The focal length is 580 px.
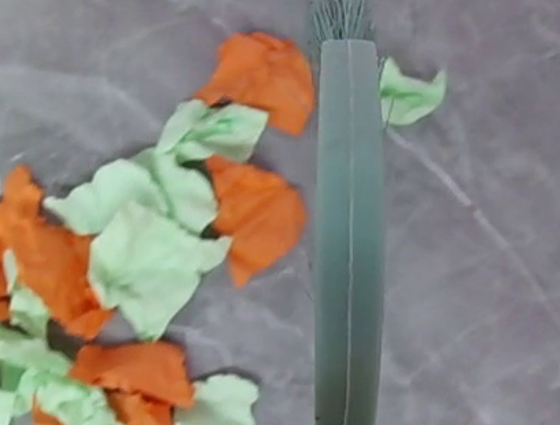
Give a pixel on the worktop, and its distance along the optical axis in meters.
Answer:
[530,274], 0.393 meters

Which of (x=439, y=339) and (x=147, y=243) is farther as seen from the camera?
(x=439, y=339)

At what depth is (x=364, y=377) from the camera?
78mm

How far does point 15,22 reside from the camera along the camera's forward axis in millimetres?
385

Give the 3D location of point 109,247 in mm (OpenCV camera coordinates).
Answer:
(-107, 21, 350)

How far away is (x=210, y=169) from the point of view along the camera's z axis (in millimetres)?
377

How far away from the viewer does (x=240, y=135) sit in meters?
0.386

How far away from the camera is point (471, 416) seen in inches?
14.57

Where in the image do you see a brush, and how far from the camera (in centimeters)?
[347, 246], 7.8 centimeters

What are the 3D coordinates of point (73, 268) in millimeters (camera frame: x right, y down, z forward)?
(-132, 35, 351)

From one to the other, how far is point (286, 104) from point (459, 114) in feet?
0.421

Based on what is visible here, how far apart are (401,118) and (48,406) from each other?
31.1 cm

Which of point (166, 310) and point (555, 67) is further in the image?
point (555, 67)

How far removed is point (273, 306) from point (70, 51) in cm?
22.9

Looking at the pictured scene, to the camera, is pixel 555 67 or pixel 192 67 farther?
pixel 555 67

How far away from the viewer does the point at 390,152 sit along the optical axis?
1.303 feet

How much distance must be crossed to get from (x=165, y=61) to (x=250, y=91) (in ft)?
0.214

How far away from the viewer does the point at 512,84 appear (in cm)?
42.0

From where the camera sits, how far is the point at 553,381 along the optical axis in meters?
0.380
